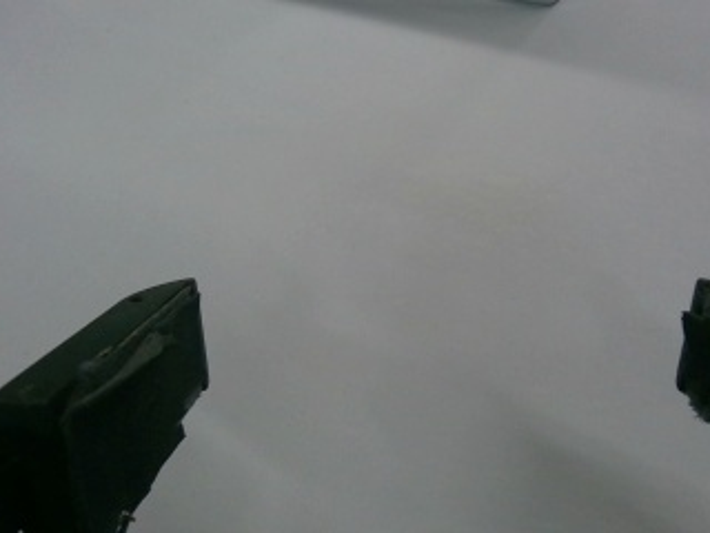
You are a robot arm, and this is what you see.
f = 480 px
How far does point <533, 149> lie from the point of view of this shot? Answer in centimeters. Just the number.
18.6
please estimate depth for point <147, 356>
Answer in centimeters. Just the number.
7.1
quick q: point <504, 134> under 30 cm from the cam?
Yep
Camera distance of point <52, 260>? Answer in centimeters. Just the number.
20.0
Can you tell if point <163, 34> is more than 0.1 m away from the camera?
Yep
